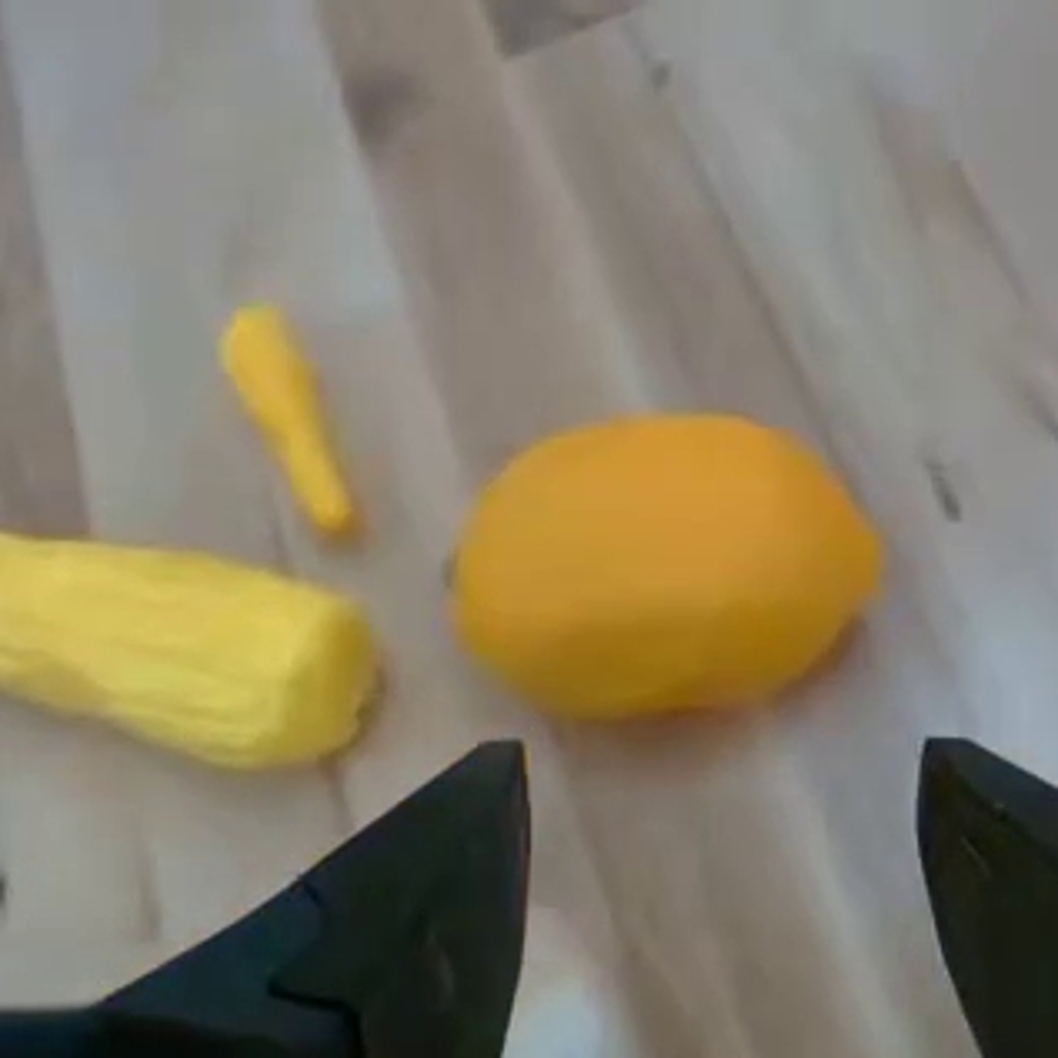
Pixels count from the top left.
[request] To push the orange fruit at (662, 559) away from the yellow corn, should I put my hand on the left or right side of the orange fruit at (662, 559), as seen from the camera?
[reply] Left
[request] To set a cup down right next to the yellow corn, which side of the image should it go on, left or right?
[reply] Left
